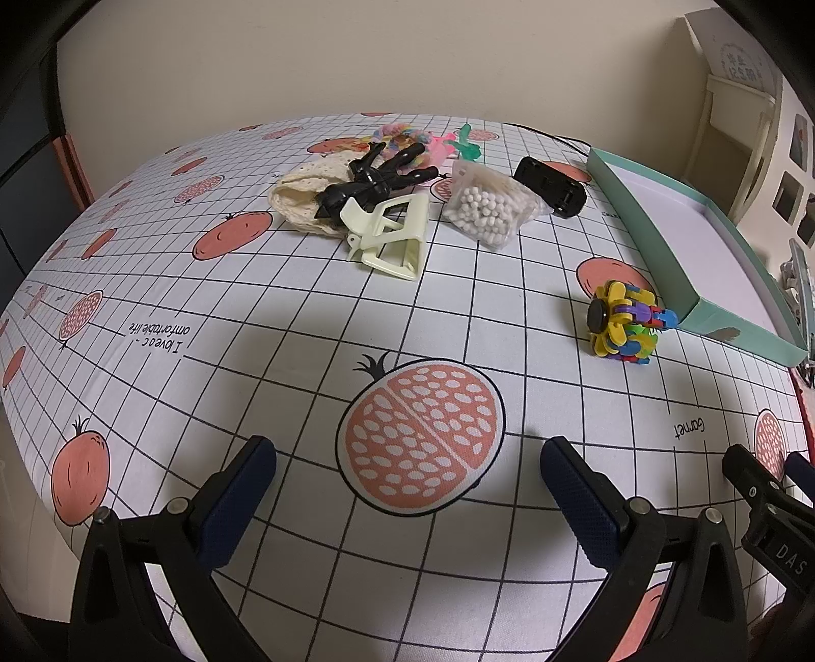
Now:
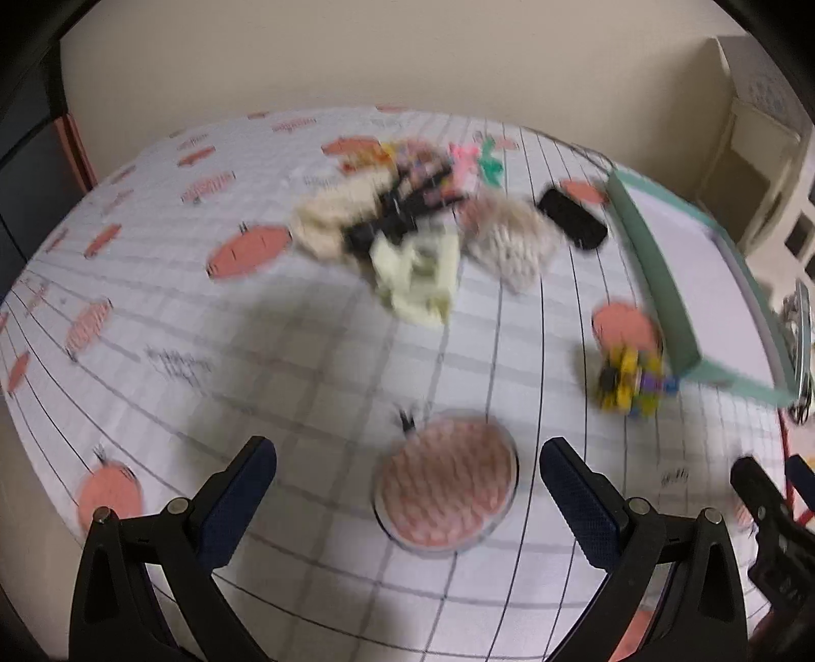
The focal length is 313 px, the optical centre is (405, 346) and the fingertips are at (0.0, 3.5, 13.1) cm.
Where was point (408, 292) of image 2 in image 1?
[380, 250]
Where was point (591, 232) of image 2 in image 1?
[569, 195]
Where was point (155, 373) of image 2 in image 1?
[137, 346]
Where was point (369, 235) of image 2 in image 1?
[340, 199]
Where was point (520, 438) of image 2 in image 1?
[505, 385]
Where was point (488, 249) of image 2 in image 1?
[461, 211]
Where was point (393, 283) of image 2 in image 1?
[363, 240]
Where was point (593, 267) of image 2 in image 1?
[576, 231]
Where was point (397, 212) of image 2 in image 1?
[371, 183]
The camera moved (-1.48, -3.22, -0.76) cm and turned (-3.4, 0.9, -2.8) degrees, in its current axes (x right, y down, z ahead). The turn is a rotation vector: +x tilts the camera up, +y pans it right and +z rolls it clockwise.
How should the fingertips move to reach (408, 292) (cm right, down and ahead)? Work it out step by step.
Same point in image 1: (380, 250)
Lens distortion: small
Corrected for the turn = (380, 250) rotated by (3.4, -0.9, 2.8) degrees = (380, 228)
Shift in y = 228 − 292 = -64 px
Pixels from centre = 228 − 346 = -118 px
Depth = (focal length × move down − pixels from centre × move ahead) / shift = (313 × (-3.22) − (-118) × (-0.76)) / (-64) = (-1007.86 − 89.68) / (-64) = -1097.54 / (-64) = 17.1 cm
Right of the camera = (x − centre x) × depth / focal length = (408 − 405) × 17.1 / 313 = 0.2 cm
Down from the camera = (y − centre y) × depth / focal length = (292 − 346) × 17.1 / 313 = -3.0 cm
Offset = (right, down, depth) − fingertips = (0.2, -3.0, 17.1) − (0.0, 3.5, 13.1) = (0.2, -6.5, 4.0) cm
Between the fingers? no
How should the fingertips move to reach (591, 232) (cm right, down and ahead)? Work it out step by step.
Same point in image 1: (569, 195)
Lens distortion: too large to triangulate
Depth by eye ≈ 20.1 cm
Right of the camera ≈ 14.4 cm
Down from the camera ≈ -8.8 cm
Offset = (right, down, depth) − fingertips = (14.4, -8.8, 20.1) − (0.0, 3.5, 13.1) = (14.4, -12.3, 7.0) cm
Between the fingers? no
